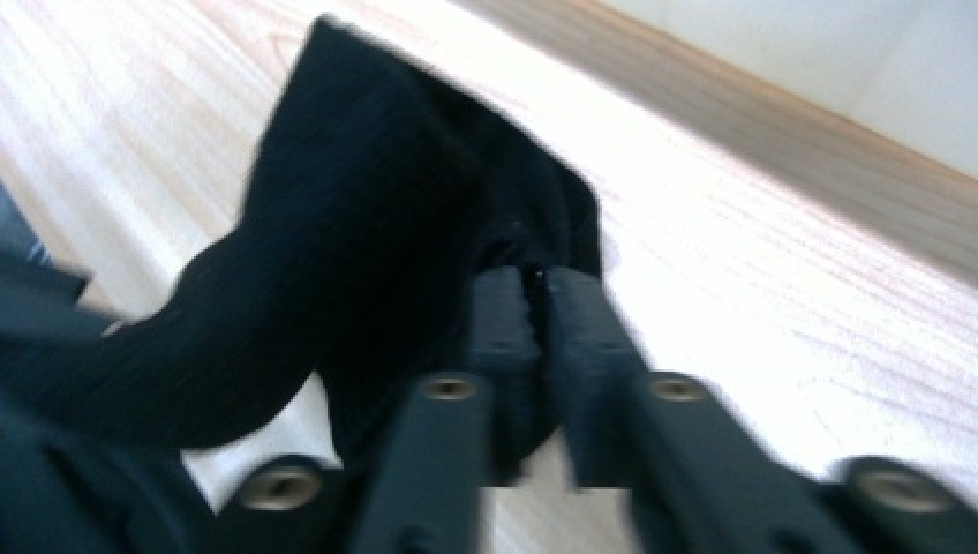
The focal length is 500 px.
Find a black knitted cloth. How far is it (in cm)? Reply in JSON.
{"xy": [409, 195], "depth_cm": 9.4}
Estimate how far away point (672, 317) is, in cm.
13.3
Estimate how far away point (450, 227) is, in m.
0.101
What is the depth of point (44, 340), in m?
0.078
